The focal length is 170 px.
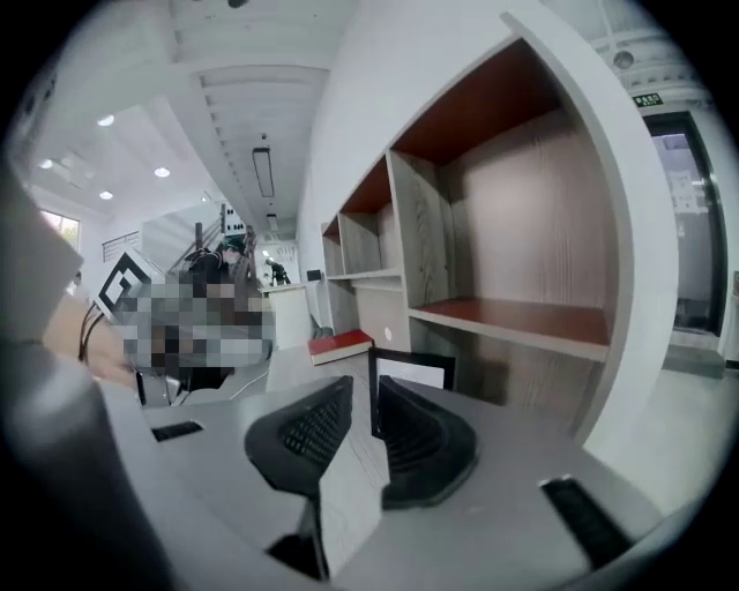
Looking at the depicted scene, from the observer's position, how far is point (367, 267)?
58.5 cm

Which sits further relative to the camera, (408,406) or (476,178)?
(476,178)

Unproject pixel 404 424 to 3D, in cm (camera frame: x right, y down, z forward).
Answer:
(1.9, 6.5, 7.7)

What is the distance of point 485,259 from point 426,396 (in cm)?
28.1

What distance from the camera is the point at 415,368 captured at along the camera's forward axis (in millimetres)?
265

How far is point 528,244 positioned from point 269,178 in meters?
3.319

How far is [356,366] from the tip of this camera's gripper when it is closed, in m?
0.542

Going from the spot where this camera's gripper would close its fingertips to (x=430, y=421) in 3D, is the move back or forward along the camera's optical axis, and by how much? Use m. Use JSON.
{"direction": "back", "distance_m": 0.045}

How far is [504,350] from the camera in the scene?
9.77 inches

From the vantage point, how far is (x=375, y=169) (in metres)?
0.304

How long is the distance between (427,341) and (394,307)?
0.253 m

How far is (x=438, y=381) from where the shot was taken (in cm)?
24.5

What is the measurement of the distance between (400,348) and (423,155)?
510mm

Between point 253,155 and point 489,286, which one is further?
point 253,155

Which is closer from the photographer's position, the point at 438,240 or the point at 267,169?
the point at 438,240

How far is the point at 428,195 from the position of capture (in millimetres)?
285

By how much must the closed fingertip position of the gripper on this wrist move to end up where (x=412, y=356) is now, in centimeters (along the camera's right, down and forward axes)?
(7.8, 4.1, 15.9)

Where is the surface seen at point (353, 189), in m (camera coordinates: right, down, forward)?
(-0.034, -0.262, 0.387)

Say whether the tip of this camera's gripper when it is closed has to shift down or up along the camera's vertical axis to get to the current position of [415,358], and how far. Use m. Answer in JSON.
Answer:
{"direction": "down", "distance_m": 0.045}

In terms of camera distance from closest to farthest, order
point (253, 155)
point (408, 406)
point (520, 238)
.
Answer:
point (408, 406), point (520, 238), point (253, 155)

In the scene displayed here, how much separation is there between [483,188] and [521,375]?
320 mm

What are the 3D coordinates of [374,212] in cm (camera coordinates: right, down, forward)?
(2.3, -28.8, 56.2)

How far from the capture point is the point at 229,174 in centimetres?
213.4

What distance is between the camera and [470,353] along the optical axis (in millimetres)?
312

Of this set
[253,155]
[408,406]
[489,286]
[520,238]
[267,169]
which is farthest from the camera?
[267,169]

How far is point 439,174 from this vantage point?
292mm

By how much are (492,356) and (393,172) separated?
36.4 cm
